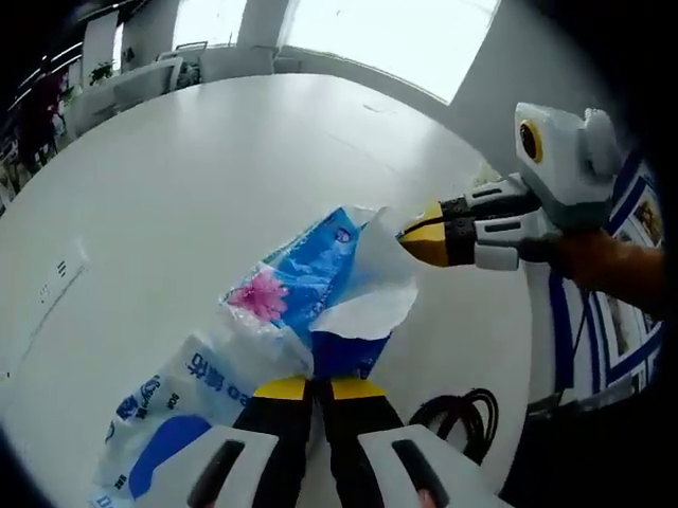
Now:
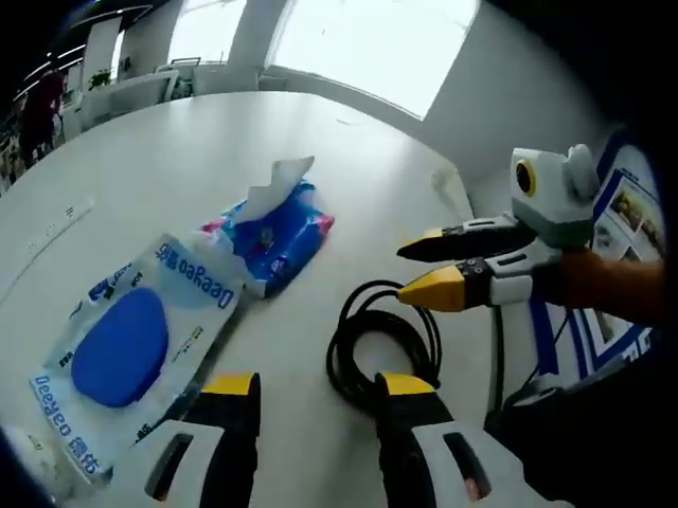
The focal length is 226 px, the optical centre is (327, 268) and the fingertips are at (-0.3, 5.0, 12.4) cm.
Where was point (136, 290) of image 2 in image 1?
[177, 417]
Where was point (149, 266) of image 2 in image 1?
[185, 384]
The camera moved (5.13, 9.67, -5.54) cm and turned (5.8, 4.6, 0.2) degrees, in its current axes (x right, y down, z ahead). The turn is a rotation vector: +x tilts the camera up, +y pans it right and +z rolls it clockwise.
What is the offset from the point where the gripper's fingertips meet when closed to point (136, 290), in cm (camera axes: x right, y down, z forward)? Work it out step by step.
Same point in image 1: (177, 417)
Lens distortion: too large to triangulate
Depth: about 14.1 cm
Right of the camera: about -16.5 cm
Down from the camera: about 1.9 cm
Offset = (right, down, depth) - fingertips = (-16.5, 1.9, 14.1) - (-0.3, 5.0, 12.4) = (-16.2, -3.1, 1.7) cm
If I closed now, would that point be between the fingertips? no
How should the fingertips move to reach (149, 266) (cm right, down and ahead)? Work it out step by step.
Same point in image 1: (185, 384)
Lens distortion: too large to triangulate
Depth: about 16.0 cm
Right of the camera: about -16.4 cm
Down from the camera: about -0.2 cm
Offset = (right, down, depth) - fingertips = (-16.4, -0.2, 16.0) - (-0.3, 5.0, 12.4) = (-16.1, -5.2, 3.6) cm
If I closed now, would that point be between the fingertips? no
